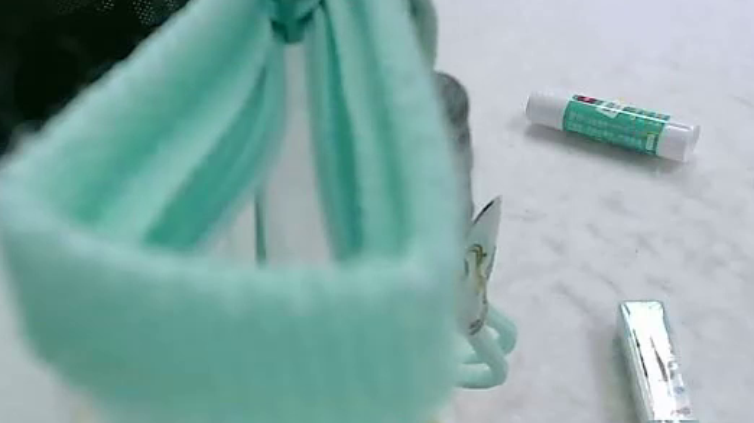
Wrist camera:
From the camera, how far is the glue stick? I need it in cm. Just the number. 31.3
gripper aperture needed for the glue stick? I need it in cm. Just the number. 1.9
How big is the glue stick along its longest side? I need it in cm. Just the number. 8.2
